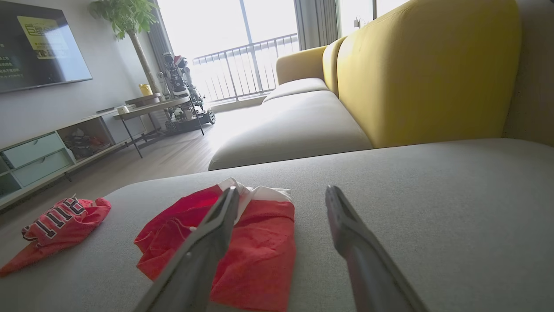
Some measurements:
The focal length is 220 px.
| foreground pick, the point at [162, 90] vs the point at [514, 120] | point at [514, 120] |
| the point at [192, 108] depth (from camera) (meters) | 2.49 |
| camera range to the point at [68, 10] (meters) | 2.08 |
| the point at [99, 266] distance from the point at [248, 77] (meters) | 3.20 |
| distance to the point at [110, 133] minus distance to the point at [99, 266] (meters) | 1.72 |
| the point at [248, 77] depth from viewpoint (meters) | 3.22 |
